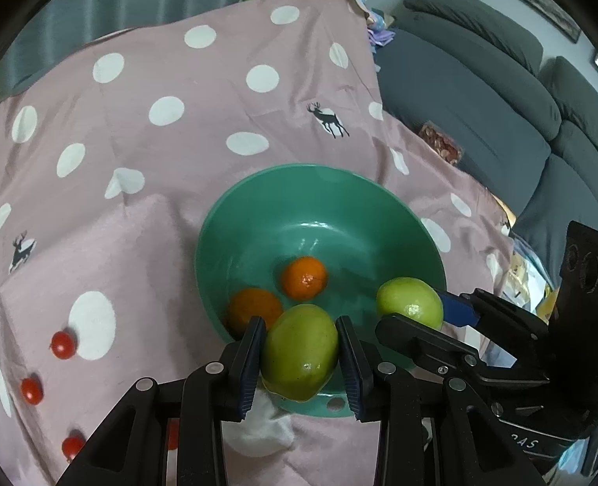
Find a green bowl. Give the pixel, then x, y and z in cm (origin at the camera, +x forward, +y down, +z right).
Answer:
[263,196], at (22.7, -4.5, -3.3)

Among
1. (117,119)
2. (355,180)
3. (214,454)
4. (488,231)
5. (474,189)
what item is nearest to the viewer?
(214,454)

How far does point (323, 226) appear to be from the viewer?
274 millimetres

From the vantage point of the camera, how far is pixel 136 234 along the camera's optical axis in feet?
0.704

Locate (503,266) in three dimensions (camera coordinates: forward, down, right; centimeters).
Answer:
(36.0, 3.9, 41.6)

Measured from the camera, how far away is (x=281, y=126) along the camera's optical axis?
1.327ft

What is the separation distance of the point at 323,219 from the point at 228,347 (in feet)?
0.660

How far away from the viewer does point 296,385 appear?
0.274 feet

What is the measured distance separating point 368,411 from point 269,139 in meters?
0.392

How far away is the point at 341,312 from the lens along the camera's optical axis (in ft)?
0.754

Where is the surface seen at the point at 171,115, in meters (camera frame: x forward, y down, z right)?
(0.352, -0.235, -0.230)

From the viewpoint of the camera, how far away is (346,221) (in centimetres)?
27.1

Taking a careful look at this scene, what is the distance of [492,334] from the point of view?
0.114m

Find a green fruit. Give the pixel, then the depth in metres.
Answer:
[299, 356], 0.086 metres

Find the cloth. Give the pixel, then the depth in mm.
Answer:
(185, 148), 323 mm

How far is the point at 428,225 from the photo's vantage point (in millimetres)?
364

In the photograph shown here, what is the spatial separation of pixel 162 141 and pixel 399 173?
0.434 metres

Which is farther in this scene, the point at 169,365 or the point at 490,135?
the point at 490,135

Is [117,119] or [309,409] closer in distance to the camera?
[309,409]

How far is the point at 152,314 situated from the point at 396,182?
16.50 inches
